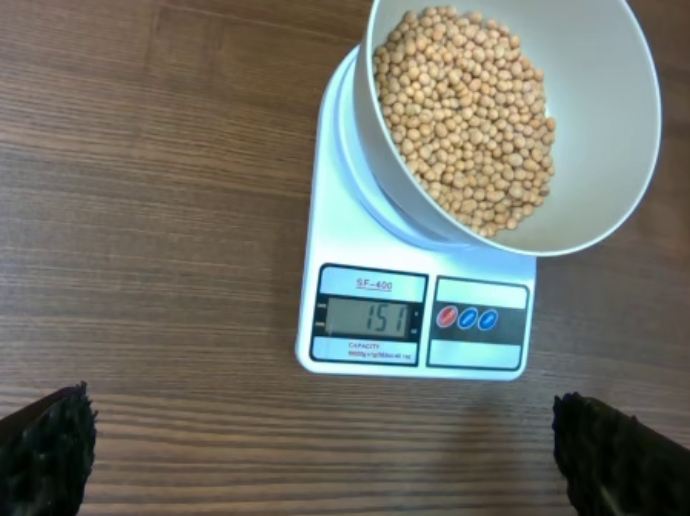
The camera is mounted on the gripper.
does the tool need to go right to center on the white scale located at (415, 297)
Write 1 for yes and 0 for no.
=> 1
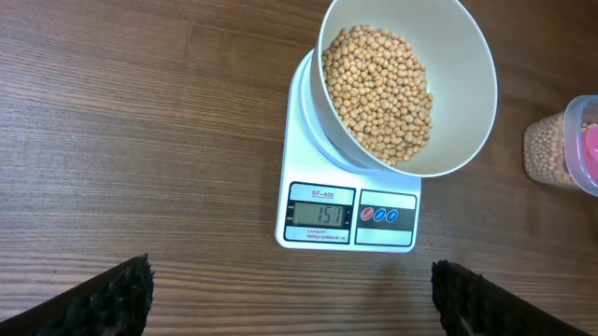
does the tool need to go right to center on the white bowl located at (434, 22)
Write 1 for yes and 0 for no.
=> 1
